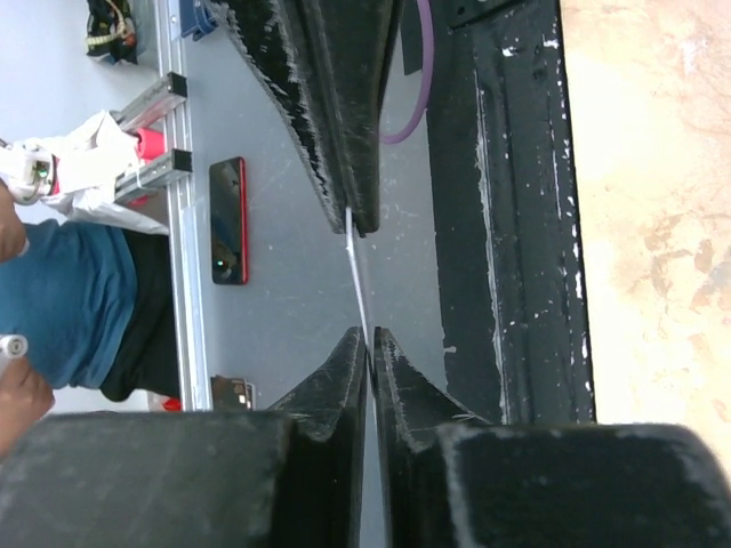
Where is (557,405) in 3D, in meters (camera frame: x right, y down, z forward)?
(0.129, 0.088, 0.315)

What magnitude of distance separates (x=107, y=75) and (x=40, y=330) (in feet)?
6.13

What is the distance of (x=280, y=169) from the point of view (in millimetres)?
501

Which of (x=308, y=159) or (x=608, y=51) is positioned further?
(x=608, y=51)

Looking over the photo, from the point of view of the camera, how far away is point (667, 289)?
10.67 inches

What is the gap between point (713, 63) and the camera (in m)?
0.25

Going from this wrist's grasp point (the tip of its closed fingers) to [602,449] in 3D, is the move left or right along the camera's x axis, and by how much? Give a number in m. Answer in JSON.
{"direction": "right", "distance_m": 0.018}

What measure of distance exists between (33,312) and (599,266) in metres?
0.95

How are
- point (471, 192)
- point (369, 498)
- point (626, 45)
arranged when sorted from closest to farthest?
point (369, 498), point (626, 45), point (471, 192)

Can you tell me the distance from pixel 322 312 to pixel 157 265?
634mm

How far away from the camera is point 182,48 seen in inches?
24.94

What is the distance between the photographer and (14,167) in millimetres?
749

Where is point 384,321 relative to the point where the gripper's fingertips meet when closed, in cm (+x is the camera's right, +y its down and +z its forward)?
(1.0, 1.9, 26.2)

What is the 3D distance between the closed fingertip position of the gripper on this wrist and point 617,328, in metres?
0.21

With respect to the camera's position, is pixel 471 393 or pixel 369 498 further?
pixel 471 393

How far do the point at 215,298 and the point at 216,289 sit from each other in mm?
13

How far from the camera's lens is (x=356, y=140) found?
0.317ft

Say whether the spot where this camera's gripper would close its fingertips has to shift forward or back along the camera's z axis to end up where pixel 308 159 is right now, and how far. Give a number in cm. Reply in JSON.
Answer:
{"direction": "back", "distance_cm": 5.0}

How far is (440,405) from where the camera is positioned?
0.08 meters

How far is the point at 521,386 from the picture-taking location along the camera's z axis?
1.087 feet

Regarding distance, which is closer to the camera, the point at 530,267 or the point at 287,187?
the point at 530,267

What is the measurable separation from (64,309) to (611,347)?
0.94 meters

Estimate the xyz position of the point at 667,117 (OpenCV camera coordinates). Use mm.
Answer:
(176, -99, 267)

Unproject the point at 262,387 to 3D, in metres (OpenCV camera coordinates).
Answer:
(-0.136, 0.129, 0.544)

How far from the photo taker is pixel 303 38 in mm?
80

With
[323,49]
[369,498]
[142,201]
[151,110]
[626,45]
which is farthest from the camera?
[142,201]

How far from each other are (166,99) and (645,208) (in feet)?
2.08
